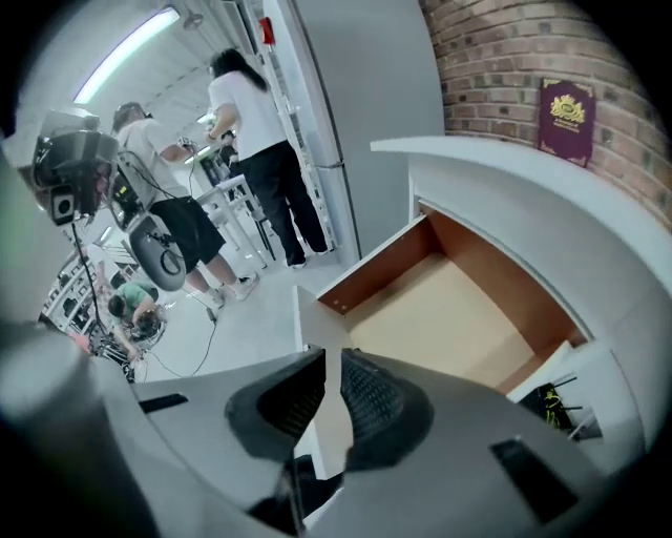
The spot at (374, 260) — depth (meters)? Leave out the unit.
0.295
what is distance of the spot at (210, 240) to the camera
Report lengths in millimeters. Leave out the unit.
838
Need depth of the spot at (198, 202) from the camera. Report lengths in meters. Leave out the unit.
0.836
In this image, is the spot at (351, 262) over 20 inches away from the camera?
Yes
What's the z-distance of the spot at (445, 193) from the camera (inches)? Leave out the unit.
6.9
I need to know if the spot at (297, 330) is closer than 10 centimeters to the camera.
No
